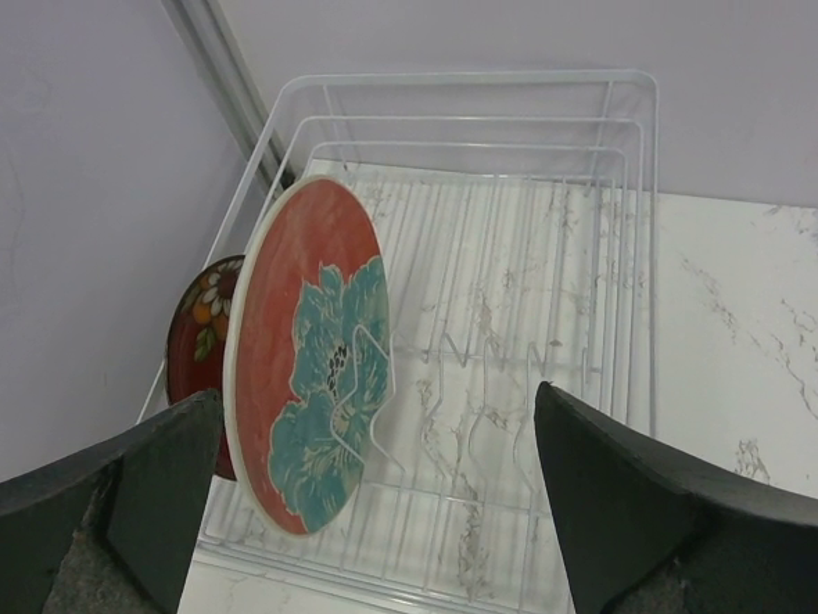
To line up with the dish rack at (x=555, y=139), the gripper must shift right.
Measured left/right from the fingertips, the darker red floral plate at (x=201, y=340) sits twelve centimetres to the left.
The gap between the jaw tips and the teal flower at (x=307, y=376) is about twenty centimetres.
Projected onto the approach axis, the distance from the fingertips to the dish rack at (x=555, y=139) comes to thirty-six centimetres.
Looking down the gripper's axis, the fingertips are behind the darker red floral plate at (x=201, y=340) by fifteen centimetres.
